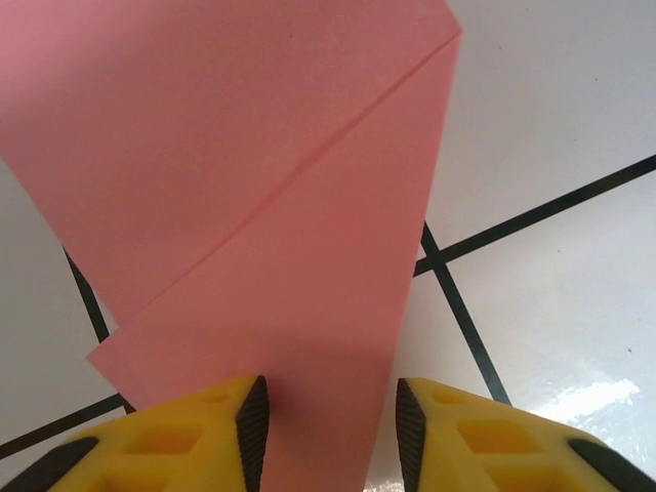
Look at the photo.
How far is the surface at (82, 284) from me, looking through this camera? about 4.8 inches
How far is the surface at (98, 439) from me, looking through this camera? about 2.5 inches
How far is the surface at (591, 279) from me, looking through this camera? about 4.4 inches
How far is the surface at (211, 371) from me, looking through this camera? about 4.5 inches
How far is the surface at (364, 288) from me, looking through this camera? about 4.4 inches
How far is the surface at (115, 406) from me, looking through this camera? about 4.7 inches
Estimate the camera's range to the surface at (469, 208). about 4.5 inches
